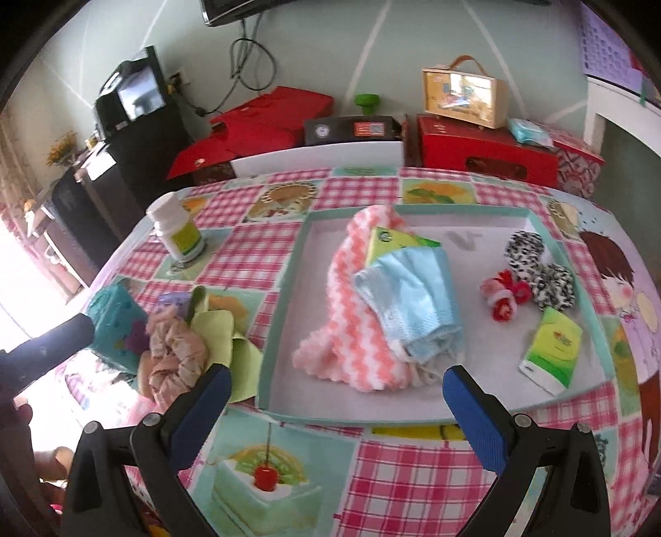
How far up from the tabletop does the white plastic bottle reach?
around 9.8 cm
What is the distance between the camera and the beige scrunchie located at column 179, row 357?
around 19.5 cm
